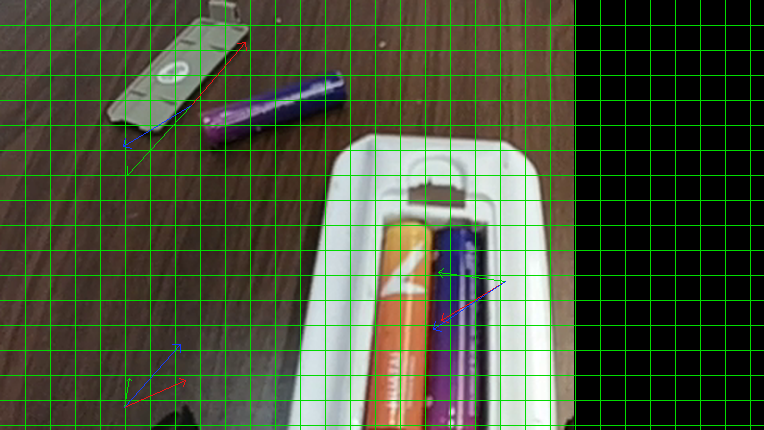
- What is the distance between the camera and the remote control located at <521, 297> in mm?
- Estimated at 93 mm.
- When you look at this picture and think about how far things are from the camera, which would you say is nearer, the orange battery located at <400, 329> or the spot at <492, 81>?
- The closer one is the orange battery located at <400, 329>.
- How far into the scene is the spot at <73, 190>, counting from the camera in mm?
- Estimated at 155 mm.
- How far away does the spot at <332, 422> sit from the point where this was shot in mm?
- The camera is 87 mm from the spot at <332, 422>.
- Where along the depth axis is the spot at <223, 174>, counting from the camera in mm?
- It's about 149 mm away.
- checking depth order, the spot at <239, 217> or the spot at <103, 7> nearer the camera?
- Going with the spot at <239, 217>.
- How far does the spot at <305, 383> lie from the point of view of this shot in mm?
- I'd estimate 94 mm.
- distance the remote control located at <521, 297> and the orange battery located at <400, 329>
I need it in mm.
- Roughly 24 mm in a straight line.
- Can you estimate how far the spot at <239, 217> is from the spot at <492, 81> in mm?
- 90 mm
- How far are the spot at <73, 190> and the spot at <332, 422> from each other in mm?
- About 108 mm.
